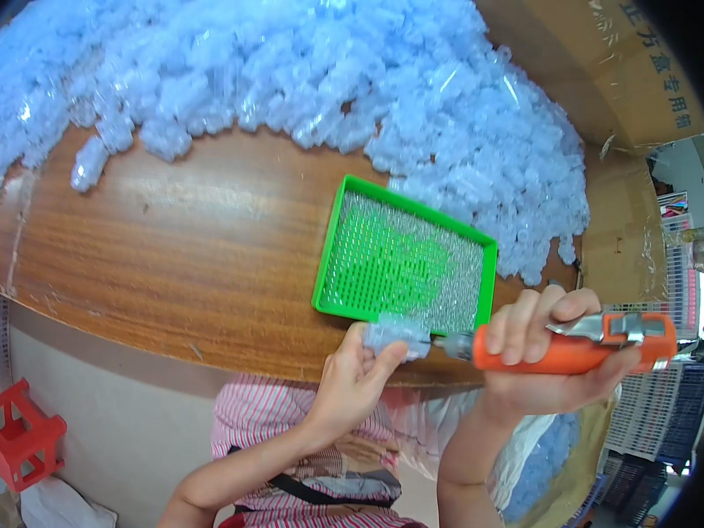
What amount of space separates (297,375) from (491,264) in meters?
0.304

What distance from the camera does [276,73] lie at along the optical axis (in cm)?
25.3

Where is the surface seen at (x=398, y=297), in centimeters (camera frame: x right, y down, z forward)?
(5.5, 4.0, 31.9)

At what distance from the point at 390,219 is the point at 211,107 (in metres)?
0.259

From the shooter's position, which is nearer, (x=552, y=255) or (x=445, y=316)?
(x=445, y=316)

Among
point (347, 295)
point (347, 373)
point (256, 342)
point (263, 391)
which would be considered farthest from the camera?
point (263, 391)

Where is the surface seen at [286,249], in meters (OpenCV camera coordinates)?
(-0.072, -0.016, 0.292)

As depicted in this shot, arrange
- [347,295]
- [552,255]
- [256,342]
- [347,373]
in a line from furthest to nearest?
[552,255], [347,295], [256,342], [347,373]

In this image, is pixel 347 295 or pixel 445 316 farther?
pixel 445 316

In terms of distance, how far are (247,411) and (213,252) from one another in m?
0.235

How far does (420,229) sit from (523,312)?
0.206 meters

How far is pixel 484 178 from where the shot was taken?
0.333 meters

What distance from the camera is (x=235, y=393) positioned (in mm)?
342

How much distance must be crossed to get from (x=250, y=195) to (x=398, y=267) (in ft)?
0.634

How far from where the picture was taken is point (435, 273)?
0.341 metres

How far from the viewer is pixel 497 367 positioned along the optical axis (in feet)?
0.501

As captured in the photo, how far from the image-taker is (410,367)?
1.088ft

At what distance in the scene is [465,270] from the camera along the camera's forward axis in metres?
0.359

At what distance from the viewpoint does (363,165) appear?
33.6 centimetres

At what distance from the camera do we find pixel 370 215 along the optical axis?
12.54 inches

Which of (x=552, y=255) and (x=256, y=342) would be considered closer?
(x=256, y=342)

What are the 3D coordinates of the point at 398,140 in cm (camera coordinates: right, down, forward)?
(6.6, -16.7, 33.6)

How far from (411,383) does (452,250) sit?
0.188m
